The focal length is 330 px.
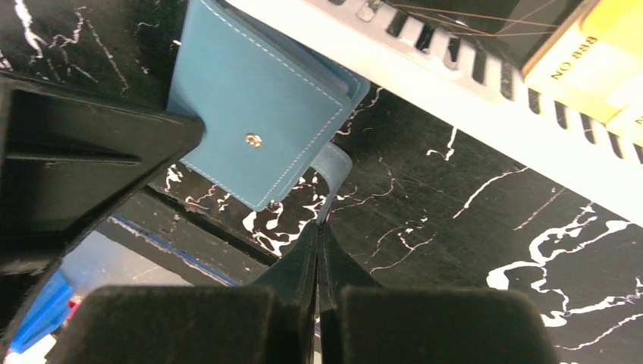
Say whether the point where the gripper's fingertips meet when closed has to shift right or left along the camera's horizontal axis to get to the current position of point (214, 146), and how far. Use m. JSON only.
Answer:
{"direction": "left", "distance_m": 0.054}

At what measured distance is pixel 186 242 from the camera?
0.311 meters

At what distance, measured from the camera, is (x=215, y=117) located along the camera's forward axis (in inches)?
6.18

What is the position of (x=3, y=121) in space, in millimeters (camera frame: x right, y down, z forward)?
(-98, -19, 100)

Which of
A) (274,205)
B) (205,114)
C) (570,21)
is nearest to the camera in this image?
(570,21)

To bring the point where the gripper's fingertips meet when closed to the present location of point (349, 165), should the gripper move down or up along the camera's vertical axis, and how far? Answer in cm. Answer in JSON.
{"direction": "up", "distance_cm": 2.9}

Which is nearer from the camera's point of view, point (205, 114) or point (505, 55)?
point (505, 55)

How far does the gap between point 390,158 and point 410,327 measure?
0.136 m

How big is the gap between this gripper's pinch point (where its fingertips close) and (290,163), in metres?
0.035

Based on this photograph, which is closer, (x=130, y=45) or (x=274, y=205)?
(x=130, y=45)

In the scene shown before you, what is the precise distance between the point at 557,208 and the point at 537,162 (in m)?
0.076

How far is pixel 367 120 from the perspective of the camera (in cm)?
15.1

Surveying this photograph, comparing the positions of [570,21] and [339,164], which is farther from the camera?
[339,164]

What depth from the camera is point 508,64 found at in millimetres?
106

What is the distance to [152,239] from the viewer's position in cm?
32.3

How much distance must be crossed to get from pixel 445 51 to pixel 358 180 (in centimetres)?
8.9

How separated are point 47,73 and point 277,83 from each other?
0.570 ft

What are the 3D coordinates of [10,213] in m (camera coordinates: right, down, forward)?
(-0.109, 0.010, 0.114)

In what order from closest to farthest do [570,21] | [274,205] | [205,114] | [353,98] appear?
1. [570,21]
2. [353,98]
3. [205,114]
4. [274,205]

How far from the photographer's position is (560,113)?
0.101m

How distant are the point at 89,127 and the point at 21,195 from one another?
0.106ft

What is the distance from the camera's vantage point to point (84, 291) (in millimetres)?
581

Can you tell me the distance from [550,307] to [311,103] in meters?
0.191

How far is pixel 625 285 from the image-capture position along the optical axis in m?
0.167

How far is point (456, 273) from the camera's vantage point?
0.674 feet

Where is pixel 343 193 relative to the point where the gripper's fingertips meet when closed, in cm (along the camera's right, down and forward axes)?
(1.4, -1.4, 4.1)

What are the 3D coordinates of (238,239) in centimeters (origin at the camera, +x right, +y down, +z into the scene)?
(-7.0, 4.5, 27.3)
